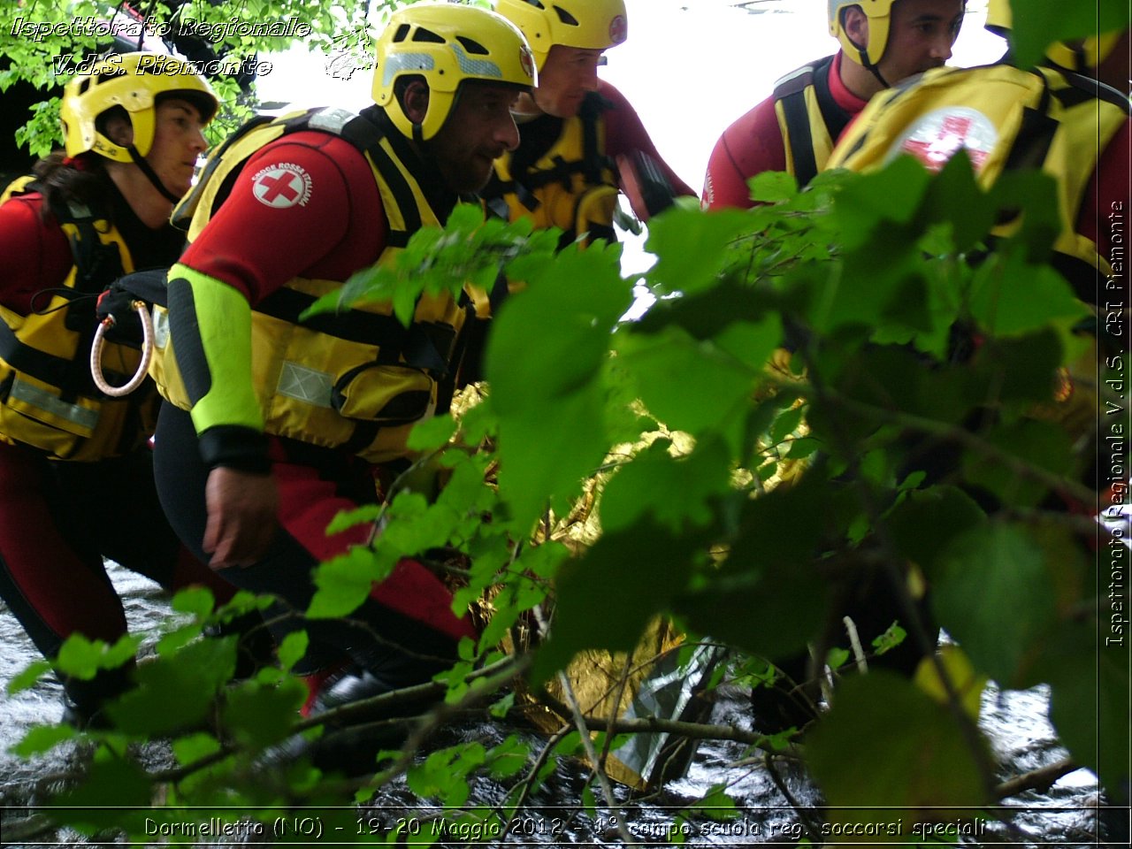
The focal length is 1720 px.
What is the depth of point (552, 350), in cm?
108.9
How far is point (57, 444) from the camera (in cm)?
292.3
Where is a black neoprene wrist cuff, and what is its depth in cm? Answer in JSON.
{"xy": [235, 448], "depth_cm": 220.9}
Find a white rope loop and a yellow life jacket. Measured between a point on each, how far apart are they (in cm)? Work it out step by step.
White rope loop: pixel (144, 354), depth ≈ 264.8 cm
Yellow life jacket: pixel (348, 347), depth ≈ 237.2 cm
Offset in the image plane ≈ 34.8 cm
Depth offset = 264.8 − 237.2 = 27.6 cm
Distance = √(offset in the image plane² + depth offset²) = √(34.8² + 27.6²) = 44.4 cm
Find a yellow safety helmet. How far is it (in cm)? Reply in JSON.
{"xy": [129, 95], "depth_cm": 324.1}
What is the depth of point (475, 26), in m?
2.539
